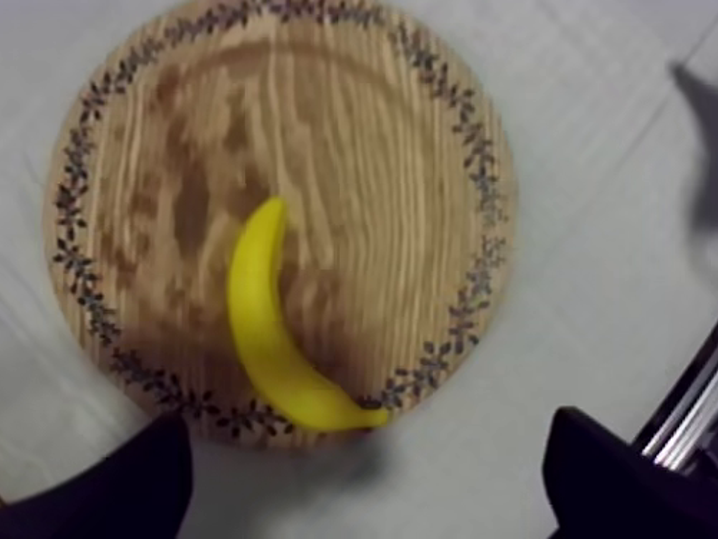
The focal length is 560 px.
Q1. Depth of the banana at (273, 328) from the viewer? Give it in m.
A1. 0.336

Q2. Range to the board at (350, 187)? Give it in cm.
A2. 35.9

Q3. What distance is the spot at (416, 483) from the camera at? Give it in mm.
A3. 358

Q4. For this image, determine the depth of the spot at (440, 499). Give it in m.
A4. 0.358

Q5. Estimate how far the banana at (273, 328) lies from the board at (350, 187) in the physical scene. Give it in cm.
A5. 10.4

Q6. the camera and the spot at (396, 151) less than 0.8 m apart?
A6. yes

